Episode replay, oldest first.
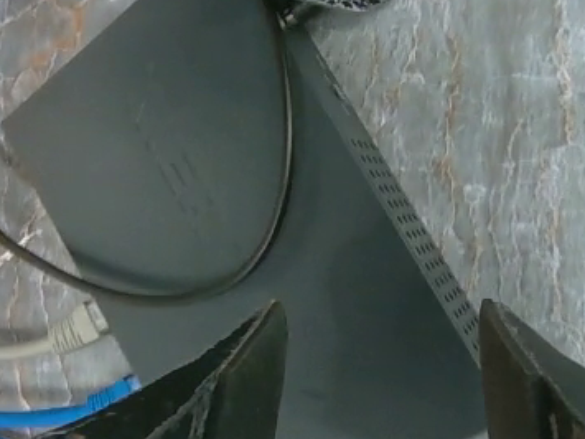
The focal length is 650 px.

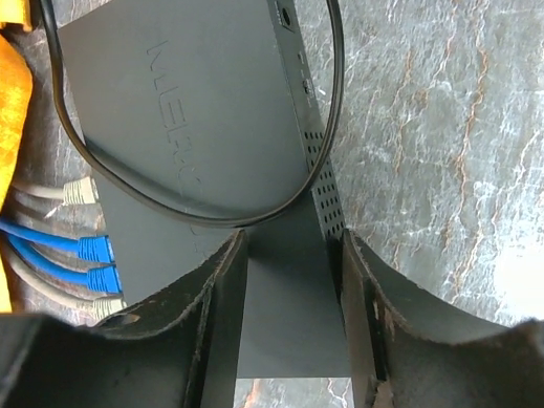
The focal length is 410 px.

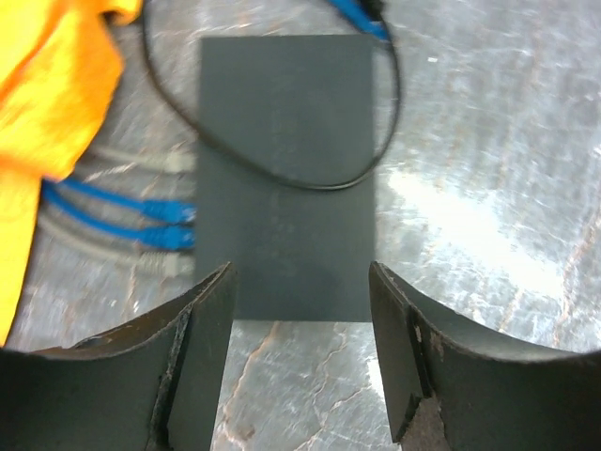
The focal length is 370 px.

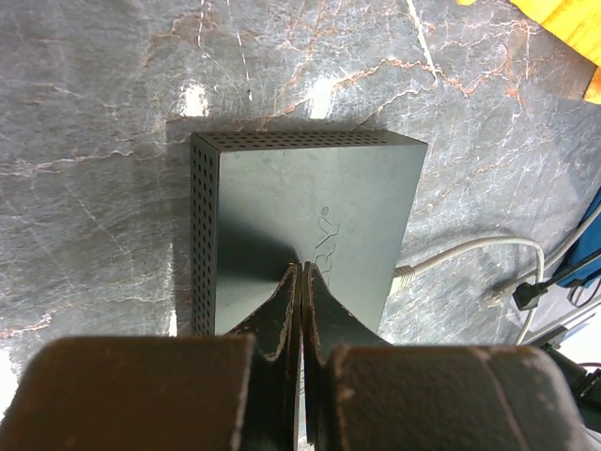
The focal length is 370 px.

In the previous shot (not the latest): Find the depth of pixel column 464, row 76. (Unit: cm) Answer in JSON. {"result_cm": 22.5}
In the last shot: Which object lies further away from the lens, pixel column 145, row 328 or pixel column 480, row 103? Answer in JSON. {"result": "pixel column 480, row 103"}
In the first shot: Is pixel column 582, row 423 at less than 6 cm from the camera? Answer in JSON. {"result": false}
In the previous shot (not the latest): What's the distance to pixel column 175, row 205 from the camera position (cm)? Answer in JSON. {"result_cm": 21.1}
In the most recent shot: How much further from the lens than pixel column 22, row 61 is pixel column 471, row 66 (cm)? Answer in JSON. {"result_cm": 10.1}
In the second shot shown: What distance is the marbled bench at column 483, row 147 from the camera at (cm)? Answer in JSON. {"result_cm": 13.5}
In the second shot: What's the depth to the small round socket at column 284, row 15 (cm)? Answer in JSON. {"result_cm": 14.7}
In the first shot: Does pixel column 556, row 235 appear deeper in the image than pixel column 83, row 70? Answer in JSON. {"result": false}
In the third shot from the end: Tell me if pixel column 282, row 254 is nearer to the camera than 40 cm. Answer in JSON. {"result": true}
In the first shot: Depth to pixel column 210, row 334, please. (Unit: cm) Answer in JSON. {"result_cm": 19.8}
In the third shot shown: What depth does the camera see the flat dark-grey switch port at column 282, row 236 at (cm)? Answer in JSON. {"result_cm": 20.0}
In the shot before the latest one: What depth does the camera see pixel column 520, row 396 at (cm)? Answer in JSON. {"result_cm": 4.9}
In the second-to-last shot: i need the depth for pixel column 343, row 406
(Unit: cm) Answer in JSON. {"result_cm": 21.9}
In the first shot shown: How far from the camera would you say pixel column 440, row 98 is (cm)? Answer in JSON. {"result_cm": 18.9}
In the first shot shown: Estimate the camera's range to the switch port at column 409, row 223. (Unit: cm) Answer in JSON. {"result_cm": 18.2}
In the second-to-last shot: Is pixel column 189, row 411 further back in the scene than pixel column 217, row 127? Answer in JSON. {"result": false}
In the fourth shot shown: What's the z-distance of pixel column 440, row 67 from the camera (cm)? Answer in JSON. {"result_cm": 18.4}
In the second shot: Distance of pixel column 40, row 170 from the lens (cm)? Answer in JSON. {"result_cm": 23.8}
